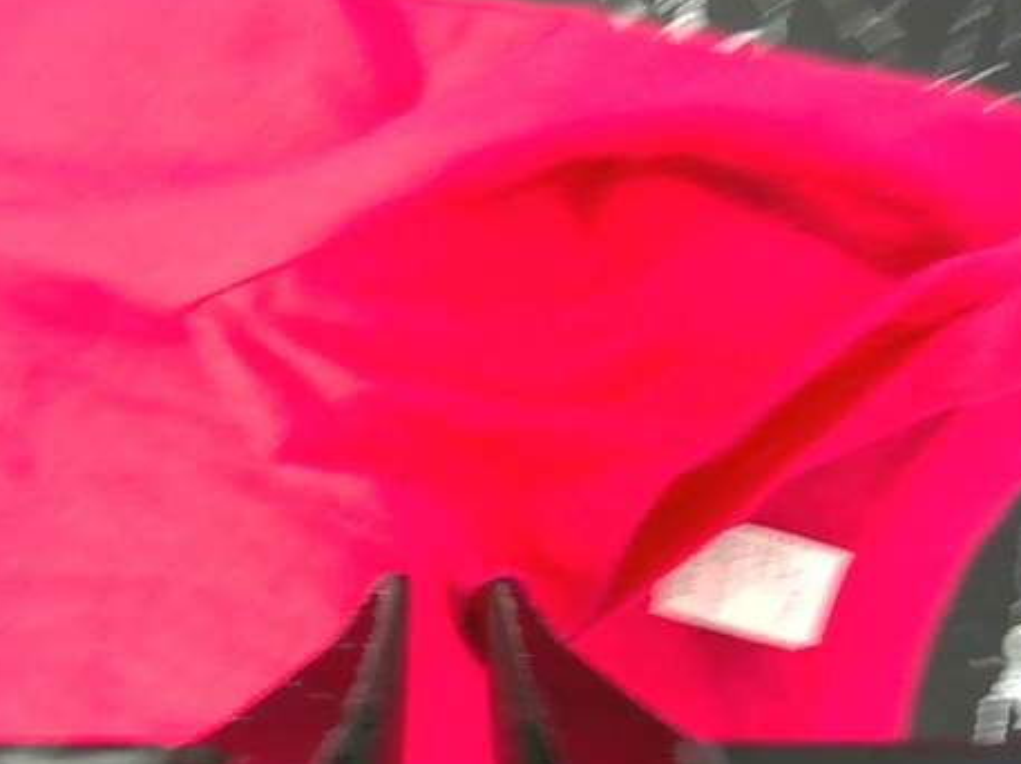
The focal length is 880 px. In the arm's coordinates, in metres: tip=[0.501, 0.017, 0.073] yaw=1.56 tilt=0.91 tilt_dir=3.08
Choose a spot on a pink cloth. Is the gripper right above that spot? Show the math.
Pink cloth: pixel (68, 385)
Going straight down, the gripper lands at: (434, 579)
Error right in the image ≈ -0.084 m
Error up in the image ≈ 0.044 m
Image right, in the arm's axes = (cos(yaw), sin(yaw)) = (cos(1.56), sin(1.56)) = (0.011, 1.000)
Image up, in the arm's axes = (-sin(yaw), cos(yaw)) = (-1.000, 0.011)
Move = error right × image right + error up × image up = -0.084 × (0.011, 1.000) + 0.044 × (-1.000, 0.011) = (-0.045, -0.084) m
New position = tip + move = (0.501, 0.017) + (-0.045, -0.084) = (0.456, -0.067) m
Distance to move = √((-0.045)² + (-0.084)²) = 0.095 m
Lined up (within 0.02 m)? 0.095 ≥ 0.02, so no
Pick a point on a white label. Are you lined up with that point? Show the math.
White label: pixel (754, 586)
Going straight down, the gripper lands at: (434, 579)
Error right in the image ≈ 0.076 m
Error up in the image ≈ -0.003 m
Image right, in the arm's axes = (cos(yaw), sin(yaw)) = (cos(1.56), sin(1.56)) = (0.011, 1.000)
Image up, in the arm's axes = (-sin(yaw), cos(yaw)) = (-1.000, 0.011)
Move = error right × image right + error up × image up = 0.076 × (0.011, 1.000) + (-0.003) × (-1.000, 0.011) = (0.004, 0.076) m
New position = tip + move = (0.501, 0.017) + (0.004, 0.076) = (0.505, 0.093) m
Distance to move = √(0.004² + 0.076²) = 0.076 m
Lined up (within 0.02 m)? 0.076 ≥ 0.02, so no
